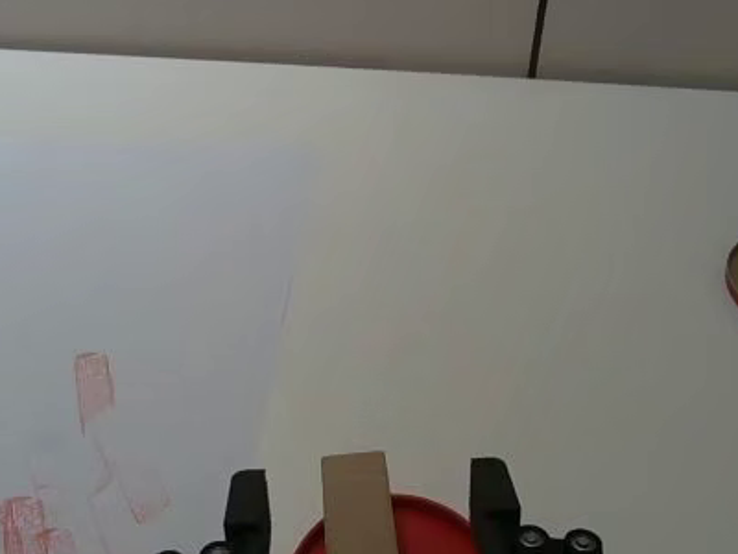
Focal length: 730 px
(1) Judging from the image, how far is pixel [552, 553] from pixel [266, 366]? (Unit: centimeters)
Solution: 19.7 centimeters
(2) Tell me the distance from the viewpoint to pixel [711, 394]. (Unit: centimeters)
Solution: 31.0 centimeters
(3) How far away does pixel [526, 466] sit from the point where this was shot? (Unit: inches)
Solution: 11.5 inches
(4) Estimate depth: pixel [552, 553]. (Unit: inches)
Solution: 5.6 inches
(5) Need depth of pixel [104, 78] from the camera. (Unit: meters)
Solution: 0.440 meters
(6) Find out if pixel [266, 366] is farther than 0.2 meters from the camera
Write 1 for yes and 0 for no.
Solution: 1
